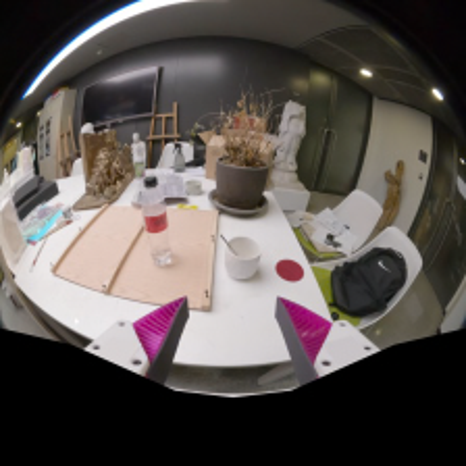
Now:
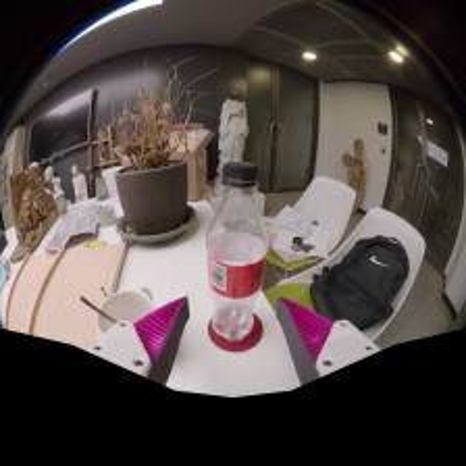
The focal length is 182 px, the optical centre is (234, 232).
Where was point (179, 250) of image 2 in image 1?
[256, 223]
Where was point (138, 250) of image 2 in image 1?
[226, 218]
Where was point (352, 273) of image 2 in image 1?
[363, 269]
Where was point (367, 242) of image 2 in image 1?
[379, 250]
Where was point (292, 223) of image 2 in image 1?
[329, 223]
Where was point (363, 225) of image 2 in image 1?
[380, 237]
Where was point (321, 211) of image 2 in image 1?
[353, 218]
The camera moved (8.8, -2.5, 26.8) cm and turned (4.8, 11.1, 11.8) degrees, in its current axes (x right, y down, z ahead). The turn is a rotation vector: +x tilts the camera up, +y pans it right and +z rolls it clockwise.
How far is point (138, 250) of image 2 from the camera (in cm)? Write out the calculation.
Same point in image 1: (226, 218)
Lens distortion: too large to triangulate
Estimated depth ≈ 44.4 cm
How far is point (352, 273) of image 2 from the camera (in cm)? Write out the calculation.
Same point in image 1: (363, 269)
Lens distortion: too large to triangulate
Estimated depth ≈ 56.6 cm
